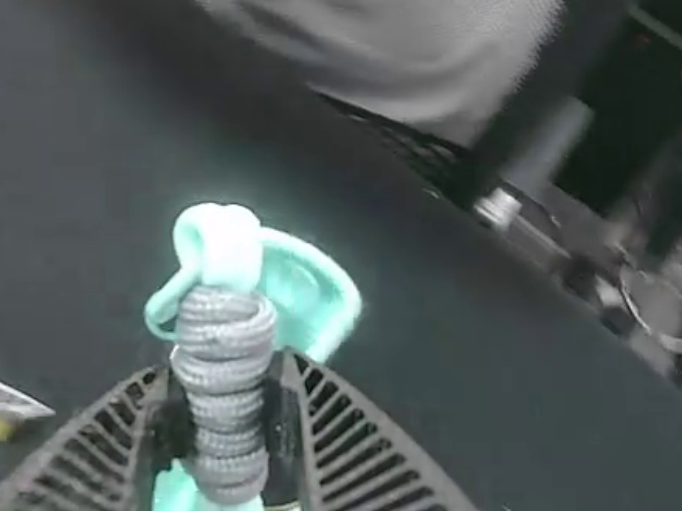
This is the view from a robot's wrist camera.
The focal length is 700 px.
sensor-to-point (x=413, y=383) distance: 0.385 m
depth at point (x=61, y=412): 0.313 m
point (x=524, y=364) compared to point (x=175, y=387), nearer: point (x=175, y=387)
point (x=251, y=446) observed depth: 0.131 m
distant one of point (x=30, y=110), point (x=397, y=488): point (x=30, y=110)
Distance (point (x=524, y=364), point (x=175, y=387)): 0.326 m
